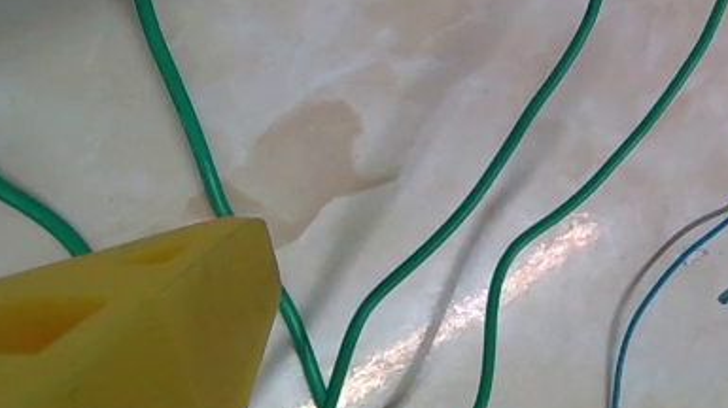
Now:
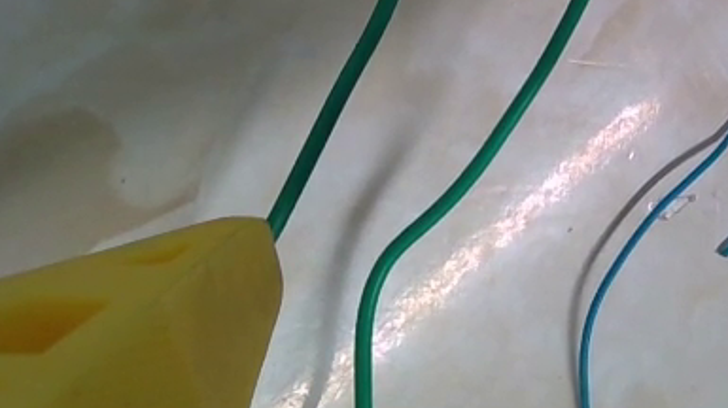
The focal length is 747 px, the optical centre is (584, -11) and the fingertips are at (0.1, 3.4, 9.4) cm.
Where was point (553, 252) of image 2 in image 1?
[608, 273]
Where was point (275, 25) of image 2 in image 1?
[467, 67]
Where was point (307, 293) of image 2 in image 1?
[448, 266]
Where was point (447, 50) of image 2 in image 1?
[563, 106]
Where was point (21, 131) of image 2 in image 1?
[308, 109]
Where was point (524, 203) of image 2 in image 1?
[596, 230]
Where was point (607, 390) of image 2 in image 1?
[631, 394]
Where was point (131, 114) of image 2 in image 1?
[372, 111]
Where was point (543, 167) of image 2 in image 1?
[613, 205]
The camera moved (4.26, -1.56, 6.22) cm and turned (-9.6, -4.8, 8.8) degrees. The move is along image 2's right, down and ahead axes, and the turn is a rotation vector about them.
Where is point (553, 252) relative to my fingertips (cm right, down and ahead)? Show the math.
In image 1: (608, 273)
Lens distortion: small
Corrected for the turn = (608, 273) rotated by (9.6, 4.8, -8.8) degrees = (701, 128)
Shift in x = 701 - 553 = 148 px
Pixels from centre = 701 - 584 = 117 px
Depth = (focal length * move right - pixels from centre * move ahead) / shift = (747 * 4.26 - 117 * 6.22) / 148 = (3182.22 - 727.74) / 148 = 2454.48 / 148 = 16.6 cm
Right of the camera = (x - centre x) * depth / focal length = (553 - 584) * 16.6 / 747 = -0.7 cm
Down from the camera = (y - centre y) * depth / focal length = (252 - (-11)) * 16.6 / 747 = 5.8 cm
Offset = (right, down, depth) - fingertips = (-0.7, 5.8, 16.6) - (0.1, 3.4, 9.4) = (-0.8, 2.4, 7.2) cm
If I closed now, would that point be between the fingertips? no
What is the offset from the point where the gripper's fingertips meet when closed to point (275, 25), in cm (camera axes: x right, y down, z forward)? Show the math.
In image 1: (467, 67)
Lens distortion: small
Corrected for the turn = (467, 67) rotated by (9.6, 4.8, -8.8) degrees = (534, -46)
Shift in x = 534 - 275 = 259 px
Pixels from centre = 534 - 584 = -50 px
Depth = (focal length * move right - pixels from centre * move ahead) / shift = (747 * 4.26 - (-50) * 6.22) / 259 = (3182.22 - (-311)) / 259 = 3493.22 / 259 = 13.5 cm
Right of the camera = (x - centre x) * depth / focal length = (275 - 584) * 13.5 / 747 = -5.6 cm
Down from the camera = (y - centre y) * depth / focal length = (25 - (-11)) * 13.5 / 747 = 0.7 cm
Offset = (right, down, depth) - fingertips = (-5.6, 0.7, 13.5) - (0.1, 3.4, 9.4) = (-5.7, -2.7, 4.1) cm
If I closed now, would that point be between the fingertips? no
